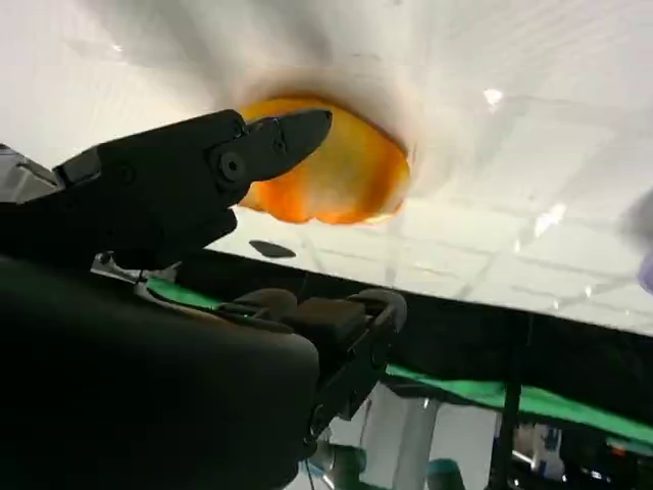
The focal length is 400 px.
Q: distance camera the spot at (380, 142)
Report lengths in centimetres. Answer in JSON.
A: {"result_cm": 18.7}
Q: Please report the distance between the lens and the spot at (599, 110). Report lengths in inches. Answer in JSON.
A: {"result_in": 5.7}
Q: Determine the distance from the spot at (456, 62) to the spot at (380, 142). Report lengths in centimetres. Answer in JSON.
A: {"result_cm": 5.3}
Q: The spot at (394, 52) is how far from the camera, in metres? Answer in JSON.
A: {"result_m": 0.145}
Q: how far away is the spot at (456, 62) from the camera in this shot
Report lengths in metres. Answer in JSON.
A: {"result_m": 0.141}
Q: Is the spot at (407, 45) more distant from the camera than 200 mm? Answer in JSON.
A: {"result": false}
